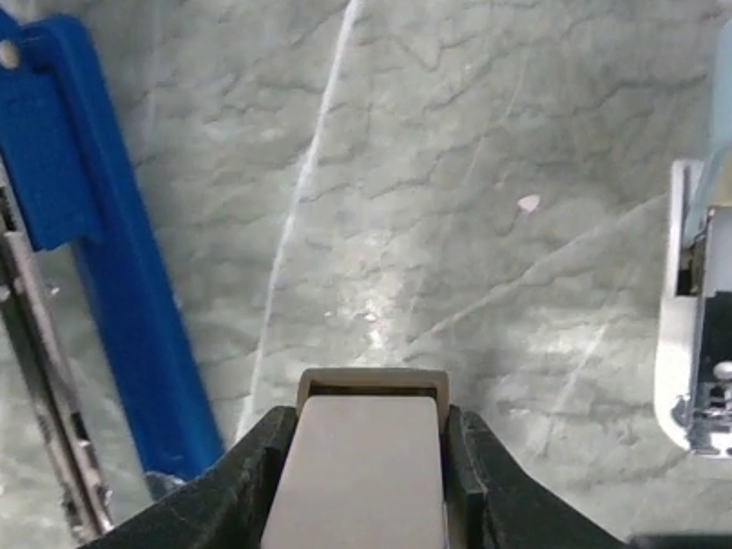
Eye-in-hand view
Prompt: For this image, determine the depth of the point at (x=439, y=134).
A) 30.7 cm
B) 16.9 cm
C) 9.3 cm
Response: B

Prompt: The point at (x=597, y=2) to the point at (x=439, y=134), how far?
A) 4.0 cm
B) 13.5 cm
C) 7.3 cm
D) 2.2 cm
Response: A

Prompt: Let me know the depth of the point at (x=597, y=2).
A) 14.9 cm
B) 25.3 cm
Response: A

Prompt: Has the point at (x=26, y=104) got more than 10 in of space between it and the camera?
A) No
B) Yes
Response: A

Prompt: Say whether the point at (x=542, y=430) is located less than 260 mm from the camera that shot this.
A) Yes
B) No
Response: A

